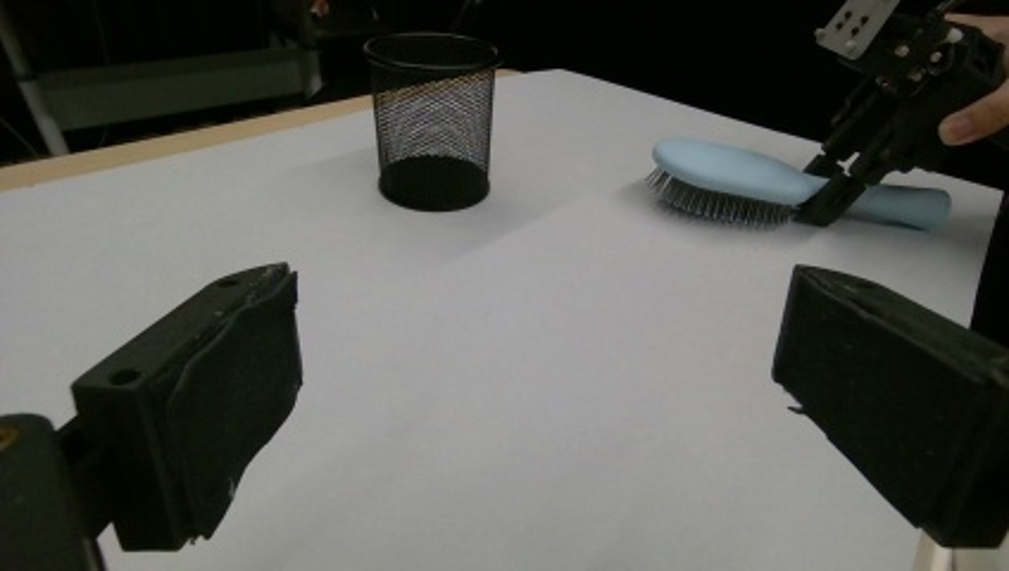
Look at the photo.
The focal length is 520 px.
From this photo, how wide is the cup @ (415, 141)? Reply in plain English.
For the cup @ (415, 141), the width is 0.076 m.
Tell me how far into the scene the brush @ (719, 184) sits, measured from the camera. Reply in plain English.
From the viewpoint of this photo, the brush @ (719, 184) is 0.355 m away.
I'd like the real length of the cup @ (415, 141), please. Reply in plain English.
A ruler laid along the cup @ (415, 141) would read about 0.127 m.
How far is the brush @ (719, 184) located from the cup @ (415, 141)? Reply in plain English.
The segment joining the brush @ (719, 184) and the cup @ (415, 141) has a length of 0.208 m.
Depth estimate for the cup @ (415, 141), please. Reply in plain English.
The camera sees the cup @ (415, 141) at a depth of 0.332 m.
